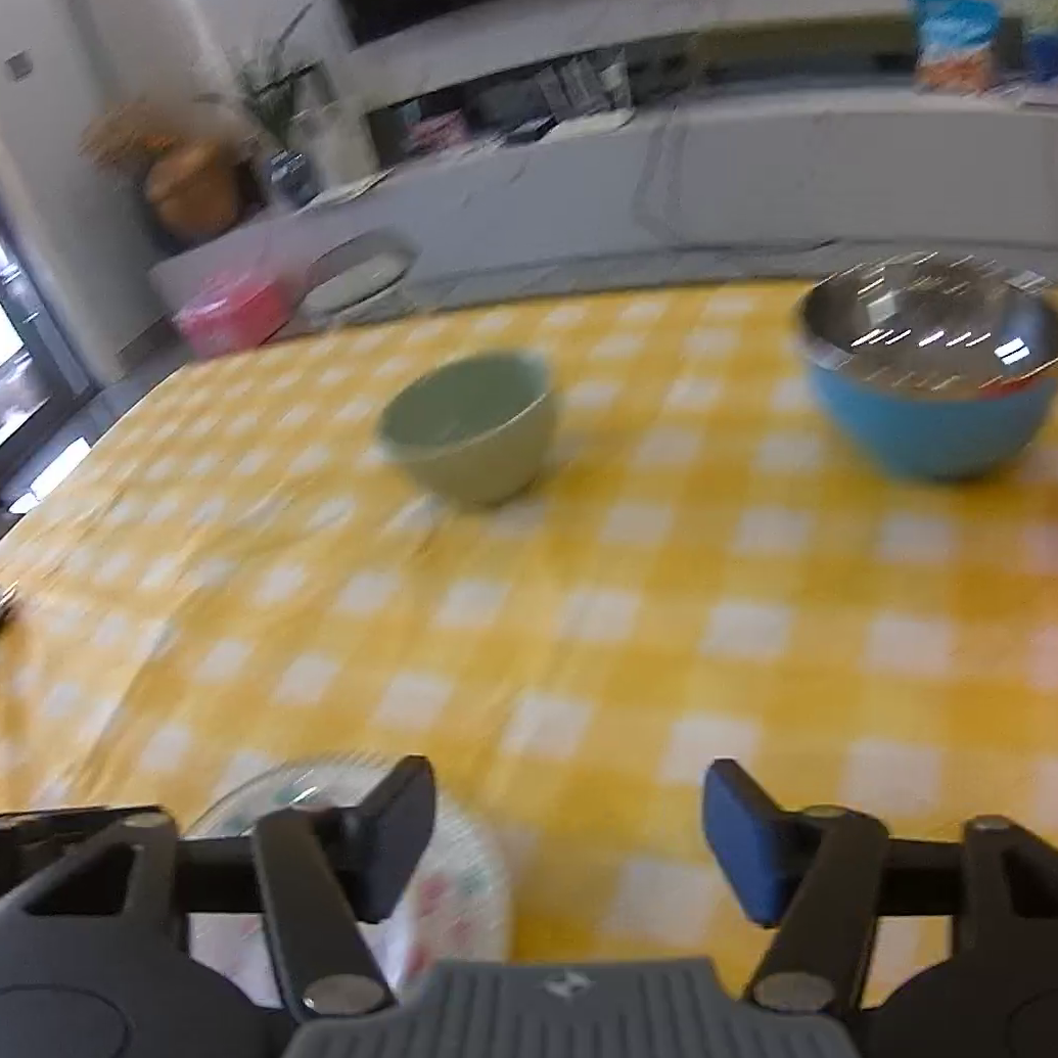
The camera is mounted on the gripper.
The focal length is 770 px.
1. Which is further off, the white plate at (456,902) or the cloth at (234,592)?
cloth
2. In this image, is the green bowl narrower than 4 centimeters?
nope
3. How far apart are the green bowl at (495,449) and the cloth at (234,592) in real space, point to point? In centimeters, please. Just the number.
18.1
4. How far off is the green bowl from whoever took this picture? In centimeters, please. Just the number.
35.1
